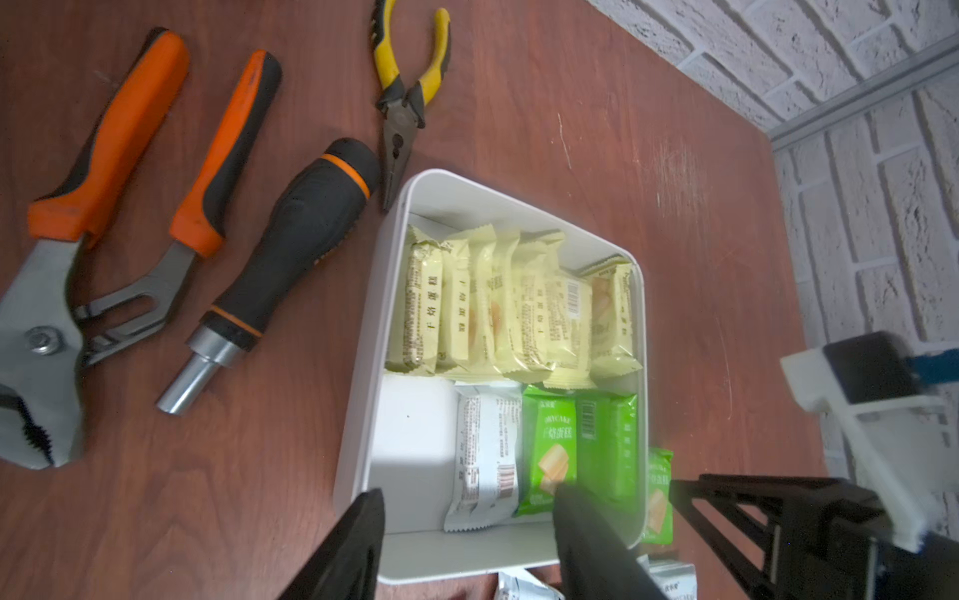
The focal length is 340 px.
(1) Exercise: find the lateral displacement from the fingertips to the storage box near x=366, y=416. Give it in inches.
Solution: 2 in to the left.
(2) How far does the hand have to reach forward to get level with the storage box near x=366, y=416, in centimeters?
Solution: 5 cm.
